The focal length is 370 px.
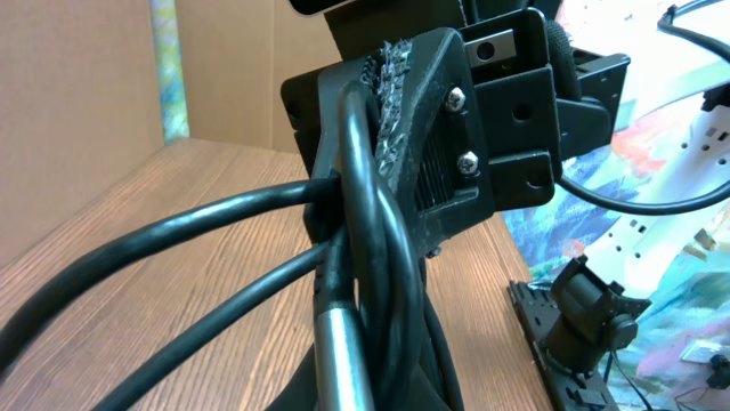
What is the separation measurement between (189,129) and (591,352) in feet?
3.11

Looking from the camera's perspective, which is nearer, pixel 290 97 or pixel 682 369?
pixel 290 97

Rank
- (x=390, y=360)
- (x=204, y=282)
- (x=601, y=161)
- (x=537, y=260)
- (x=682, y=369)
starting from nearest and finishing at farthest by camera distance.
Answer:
(x=390, y=360) < (x=204, y=282) < (x=601, y=161) < (x=537, y=260) < (x=682, y=369)

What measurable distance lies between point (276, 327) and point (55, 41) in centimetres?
52.3

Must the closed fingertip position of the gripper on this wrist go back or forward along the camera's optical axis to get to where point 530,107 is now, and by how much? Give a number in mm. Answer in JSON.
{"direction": "forward", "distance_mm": 33}

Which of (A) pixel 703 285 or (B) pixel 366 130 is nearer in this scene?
(B) pixel 366 130

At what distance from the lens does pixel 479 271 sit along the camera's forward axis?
657 mm

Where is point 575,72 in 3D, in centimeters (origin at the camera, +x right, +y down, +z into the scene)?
(11.1, -7.1, 19.6)

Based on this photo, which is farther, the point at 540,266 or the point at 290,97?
the point at 540,266

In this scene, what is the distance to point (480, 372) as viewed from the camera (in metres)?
0.48

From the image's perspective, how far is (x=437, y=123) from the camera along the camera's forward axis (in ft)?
0.38

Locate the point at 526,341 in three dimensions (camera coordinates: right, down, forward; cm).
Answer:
(23.2, 19.7, 53.4)

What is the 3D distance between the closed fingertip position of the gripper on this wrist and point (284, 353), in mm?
407

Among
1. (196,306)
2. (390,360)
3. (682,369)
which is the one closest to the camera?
(390,360)

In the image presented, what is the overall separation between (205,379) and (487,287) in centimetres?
44.2

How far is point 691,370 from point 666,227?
1.40 metres

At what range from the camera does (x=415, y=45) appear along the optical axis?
0.11m

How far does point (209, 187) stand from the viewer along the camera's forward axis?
0.76 m

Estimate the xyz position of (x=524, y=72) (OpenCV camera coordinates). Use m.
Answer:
(0.055, -0.046, 0.128)

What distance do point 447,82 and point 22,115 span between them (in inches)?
25.08

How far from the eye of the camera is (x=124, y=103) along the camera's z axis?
71.8cm

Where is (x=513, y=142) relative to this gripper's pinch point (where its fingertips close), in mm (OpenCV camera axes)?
(54, -57, 38)

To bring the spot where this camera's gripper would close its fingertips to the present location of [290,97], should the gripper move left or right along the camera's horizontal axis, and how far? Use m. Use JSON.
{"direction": "left", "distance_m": 0.029}

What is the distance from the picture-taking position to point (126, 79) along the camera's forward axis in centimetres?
70.7

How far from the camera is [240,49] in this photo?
2.714 feet

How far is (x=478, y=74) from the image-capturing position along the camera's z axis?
0.13m

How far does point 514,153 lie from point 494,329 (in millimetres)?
479
